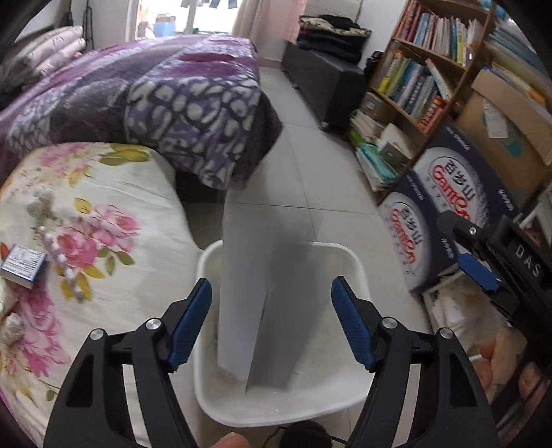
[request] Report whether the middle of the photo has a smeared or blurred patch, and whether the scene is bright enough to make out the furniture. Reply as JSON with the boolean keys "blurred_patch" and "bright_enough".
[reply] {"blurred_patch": true, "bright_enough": true}
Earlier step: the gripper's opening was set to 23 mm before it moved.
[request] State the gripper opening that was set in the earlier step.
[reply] 23 mm
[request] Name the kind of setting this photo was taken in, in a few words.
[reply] A cluttered room in a home
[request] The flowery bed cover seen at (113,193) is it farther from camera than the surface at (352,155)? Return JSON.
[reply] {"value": false}
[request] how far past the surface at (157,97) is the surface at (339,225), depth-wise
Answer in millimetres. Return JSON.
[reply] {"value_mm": 376}
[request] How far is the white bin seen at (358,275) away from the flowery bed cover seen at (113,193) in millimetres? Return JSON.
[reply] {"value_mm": 393}
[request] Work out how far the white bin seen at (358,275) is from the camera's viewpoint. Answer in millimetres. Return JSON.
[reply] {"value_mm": 284}
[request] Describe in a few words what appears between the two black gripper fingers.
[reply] A blurry, see-through grey shape
